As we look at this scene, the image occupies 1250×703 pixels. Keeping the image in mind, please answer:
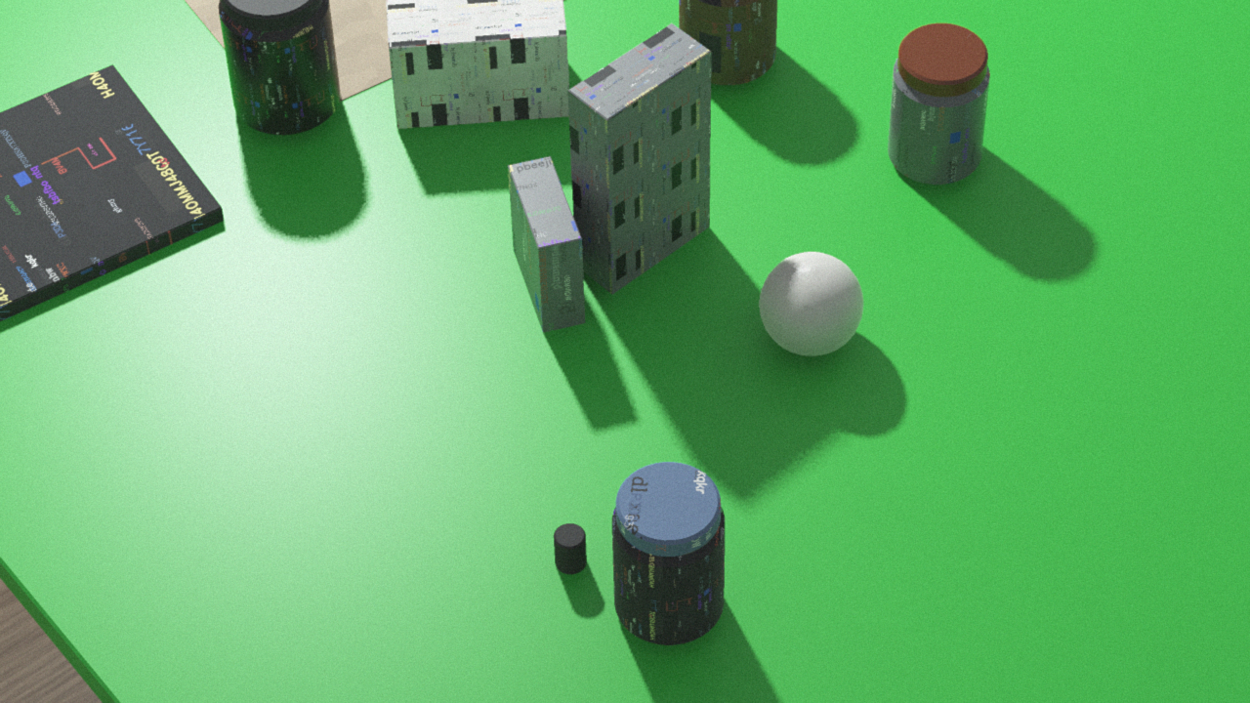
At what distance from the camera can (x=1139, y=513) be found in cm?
187.2

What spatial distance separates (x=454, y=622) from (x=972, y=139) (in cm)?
49.5

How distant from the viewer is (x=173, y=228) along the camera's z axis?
2024mm

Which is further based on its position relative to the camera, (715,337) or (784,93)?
(784,93)

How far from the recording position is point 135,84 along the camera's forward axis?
2.132 meters

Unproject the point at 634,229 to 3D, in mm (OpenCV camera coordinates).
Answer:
(6, -79, 1968)

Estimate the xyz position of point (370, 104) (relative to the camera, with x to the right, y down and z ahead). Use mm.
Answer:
(-177, -172, 2115)

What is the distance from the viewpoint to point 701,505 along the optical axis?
5.743ft

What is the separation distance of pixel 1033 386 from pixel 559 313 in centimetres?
30.8

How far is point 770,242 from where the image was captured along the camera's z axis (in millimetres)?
2024

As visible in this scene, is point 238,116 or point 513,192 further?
point 238,116

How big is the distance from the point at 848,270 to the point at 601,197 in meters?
0.164

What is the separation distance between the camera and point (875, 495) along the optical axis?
6.180 ft

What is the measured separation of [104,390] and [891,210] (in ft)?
1.754

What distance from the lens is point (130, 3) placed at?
2186 millimetres

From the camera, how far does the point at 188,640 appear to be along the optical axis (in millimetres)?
1821
